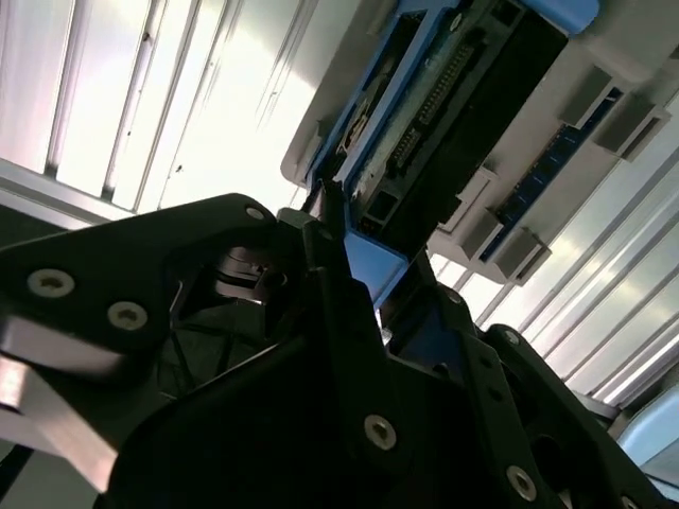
Operator: What's the 3D distance the spot at (x=569, y=356) to the spot at (x=212, y=226)? A rough figure will do.
Robot: 403 mm
Operator: Range to the spot at (x=485, y=74)? A rough figure will do.
Robot: 102 mm
Operator: Estimate how far from the lens the spot at (x=212, y=226) is. A rough figure will do.
Robot: 95 mm
Operator: Could you estimate how far the spot at (x=608, y=123) is from the camera? A rough figure will do.
Robot: 281 mm
